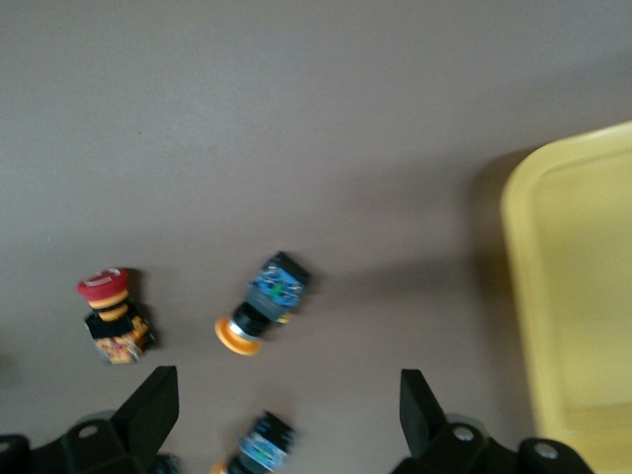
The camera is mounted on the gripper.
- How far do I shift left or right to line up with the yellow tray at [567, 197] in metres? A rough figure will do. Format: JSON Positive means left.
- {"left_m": -0.19}
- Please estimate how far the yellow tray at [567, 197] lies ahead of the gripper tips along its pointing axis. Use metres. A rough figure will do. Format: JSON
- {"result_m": 0.11}
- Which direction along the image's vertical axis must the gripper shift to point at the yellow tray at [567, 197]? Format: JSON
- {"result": "up"}
